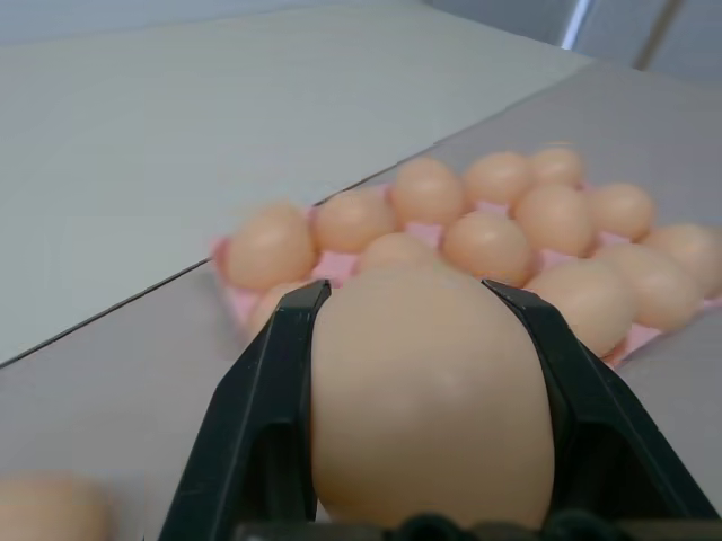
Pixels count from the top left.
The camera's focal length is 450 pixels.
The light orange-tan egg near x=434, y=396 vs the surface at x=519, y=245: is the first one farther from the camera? no
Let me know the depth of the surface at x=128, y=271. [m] Around 0.215 metres.
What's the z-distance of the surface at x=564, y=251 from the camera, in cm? Estimated at 21.1 centimetres.
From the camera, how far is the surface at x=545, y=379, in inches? The camera is 2.6 inches from the surface at x=545, y=379.
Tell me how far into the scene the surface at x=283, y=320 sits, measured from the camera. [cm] Around 7.5 centimetres.
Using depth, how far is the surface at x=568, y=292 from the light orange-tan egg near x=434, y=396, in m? About 0.130 metres, straight-line.
